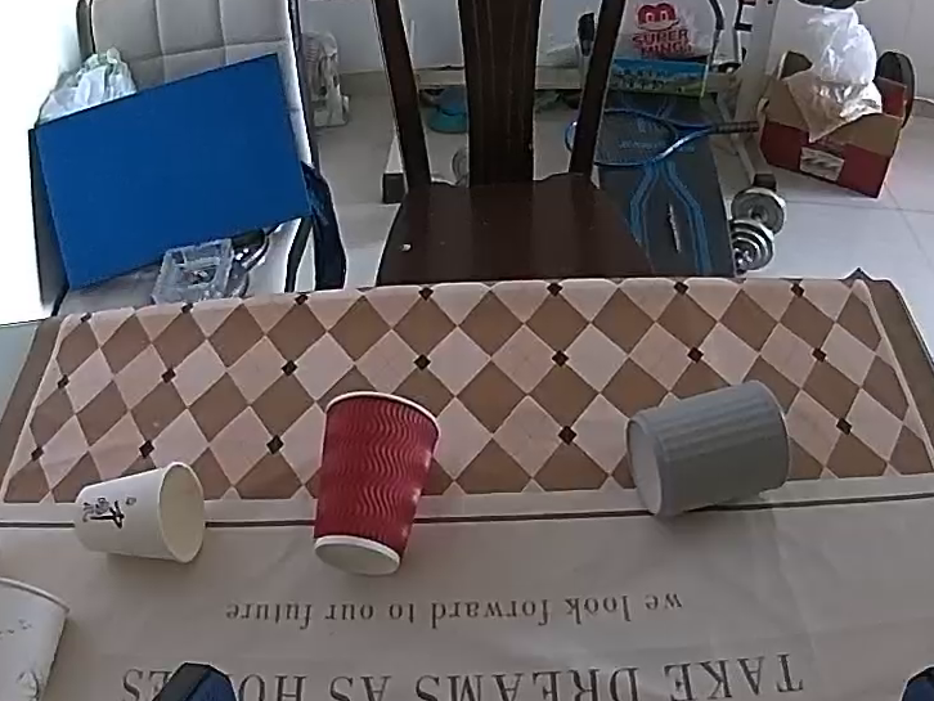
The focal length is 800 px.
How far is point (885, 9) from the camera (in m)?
2.16
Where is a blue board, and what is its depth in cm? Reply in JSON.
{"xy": [191, 160], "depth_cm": 112.6}
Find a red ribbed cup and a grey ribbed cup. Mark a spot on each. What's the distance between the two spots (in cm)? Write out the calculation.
Red ribbed cup: pixel (377, 437), depth ≈ 54.1 cm
Grey ribbed cup: pixel (705, 449), depth ≈ 55.1 cm
Difference across the image ≈ 22.9 cm
Depth difference = 55.1 − 54.1 = 1.0 cm
Total distance = √(difference across the image² + depth difference²) = √(22.9² + 1.0²) = 22.9 cm
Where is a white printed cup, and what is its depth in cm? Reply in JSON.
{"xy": [19, 629], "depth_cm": 45.2}
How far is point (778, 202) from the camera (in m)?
1.89
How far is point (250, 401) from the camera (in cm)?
65.3
